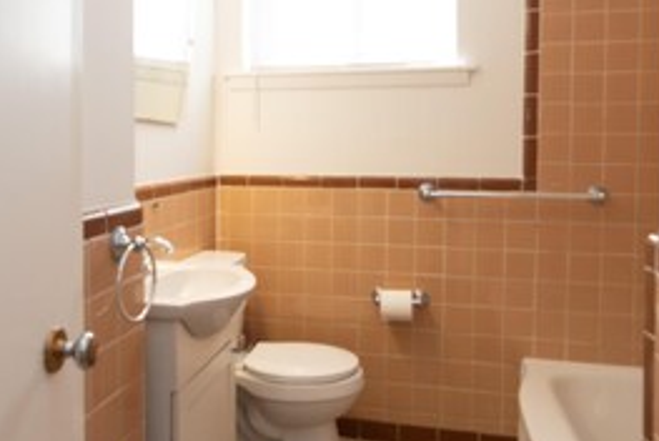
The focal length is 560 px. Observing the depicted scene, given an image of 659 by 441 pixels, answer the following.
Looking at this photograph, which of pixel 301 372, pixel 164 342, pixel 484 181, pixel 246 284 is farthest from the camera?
pixel 484 181

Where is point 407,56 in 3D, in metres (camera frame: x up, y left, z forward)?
(0.68, -0.29, 2.22)

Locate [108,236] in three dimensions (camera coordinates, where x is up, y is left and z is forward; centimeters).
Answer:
(-2, 42, 101)

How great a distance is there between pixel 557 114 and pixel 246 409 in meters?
1.55

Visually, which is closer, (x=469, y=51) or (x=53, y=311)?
(x=53, y=311)

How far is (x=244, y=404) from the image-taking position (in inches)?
77.9

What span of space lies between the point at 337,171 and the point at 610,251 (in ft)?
3.40

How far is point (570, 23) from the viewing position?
6.81 feet

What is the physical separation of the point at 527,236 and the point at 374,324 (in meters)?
0.67

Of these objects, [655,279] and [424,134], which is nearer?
[655,279]

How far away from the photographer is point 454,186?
2.21m

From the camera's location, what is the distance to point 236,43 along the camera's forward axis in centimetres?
223

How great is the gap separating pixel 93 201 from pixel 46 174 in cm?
22

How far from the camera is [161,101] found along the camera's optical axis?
1.80m

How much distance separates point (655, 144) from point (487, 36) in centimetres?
69

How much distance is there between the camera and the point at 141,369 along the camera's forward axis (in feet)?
3.94

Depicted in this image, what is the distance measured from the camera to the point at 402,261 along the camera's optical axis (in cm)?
226

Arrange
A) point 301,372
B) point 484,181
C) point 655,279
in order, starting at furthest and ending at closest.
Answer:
point 484,181 → point 301,372 → point 655,279

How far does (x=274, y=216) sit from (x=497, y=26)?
1137 millimetres

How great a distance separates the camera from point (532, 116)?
214 cm

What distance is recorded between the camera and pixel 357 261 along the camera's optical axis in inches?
89.8

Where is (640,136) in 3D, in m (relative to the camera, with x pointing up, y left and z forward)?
(0.33, -1.08, 2.10)

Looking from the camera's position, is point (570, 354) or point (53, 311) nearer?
point (53, 311)
